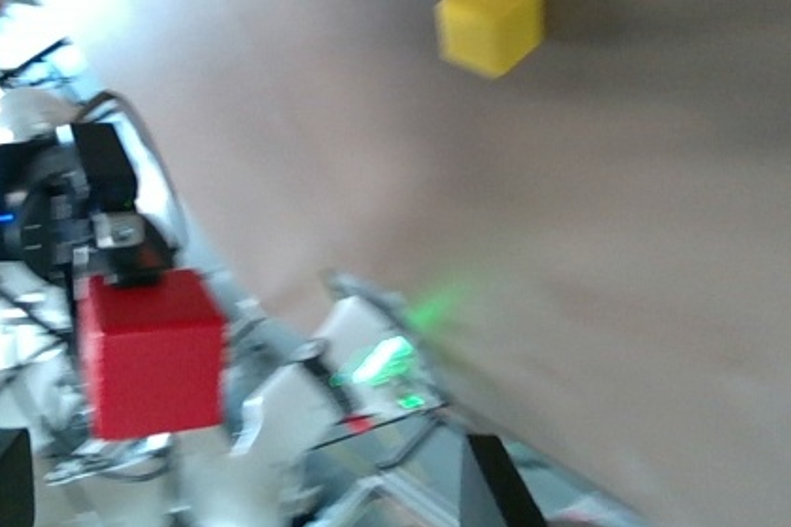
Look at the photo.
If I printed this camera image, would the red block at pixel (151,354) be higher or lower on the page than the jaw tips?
Higher.
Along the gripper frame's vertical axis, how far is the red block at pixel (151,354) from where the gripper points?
2.7 centimeters down.
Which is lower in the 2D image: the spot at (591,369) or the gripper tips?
The gripper tips.
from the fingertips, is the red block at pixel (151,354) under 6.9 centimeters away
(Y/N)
N.
